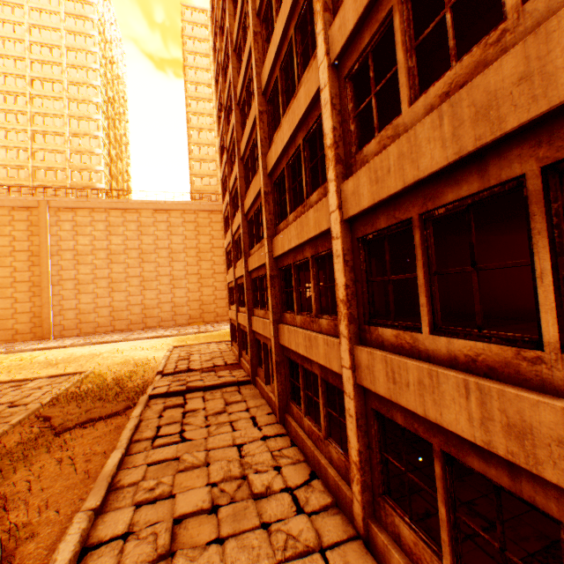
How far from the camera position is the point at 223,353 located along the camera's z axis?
2283cm

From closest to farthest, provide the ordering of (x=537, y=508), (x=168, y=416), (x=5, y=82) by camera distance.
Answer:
1. (x=537, y=508)
2. (x=168, y=416)
3. (x=5, y=82)

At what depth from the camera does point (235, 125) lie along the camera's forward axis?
15133 mm

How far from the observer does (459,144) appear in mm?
2951

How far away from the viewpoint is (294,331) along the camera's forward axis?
8258 millimetres

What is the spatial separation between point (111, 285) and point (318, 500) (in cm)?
4175

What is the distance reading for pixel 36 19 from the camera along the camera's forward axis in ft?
154

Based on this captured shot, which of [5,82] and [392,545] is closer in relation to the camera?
[392,545]

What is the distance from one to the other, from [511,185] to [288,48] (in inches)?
316

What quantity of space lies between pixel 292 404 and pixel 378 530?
187 inches

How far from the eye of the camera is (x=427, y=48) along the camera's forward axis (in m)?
5.50

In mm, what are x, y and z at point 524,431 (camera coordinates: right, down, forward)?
(2154, 1325, 2502)

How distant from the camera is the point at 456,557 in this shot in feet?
11.5

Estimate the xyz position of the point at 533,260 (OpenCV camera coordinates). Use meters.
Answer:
(2.21, -0.19, 2.48)

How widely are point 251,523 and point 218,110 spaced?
2772 centimetres

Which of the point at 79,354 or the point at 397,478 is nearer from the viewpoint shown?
the point at 397,478

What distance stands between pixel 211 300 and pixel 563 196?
43207mm

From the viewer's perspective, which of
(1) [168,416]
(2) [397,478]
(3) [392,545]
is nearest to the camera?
(3) [392,545]

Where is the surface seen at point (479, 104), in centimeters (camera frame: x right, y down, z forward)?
(191, -172, 272)

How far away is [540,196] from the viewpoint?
241 cm

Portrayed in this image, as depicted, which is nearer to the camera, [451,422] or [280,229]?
[451,422]

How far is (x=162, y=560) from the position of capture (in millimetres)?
4891

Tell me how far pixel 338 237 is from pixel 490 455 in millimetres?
3738
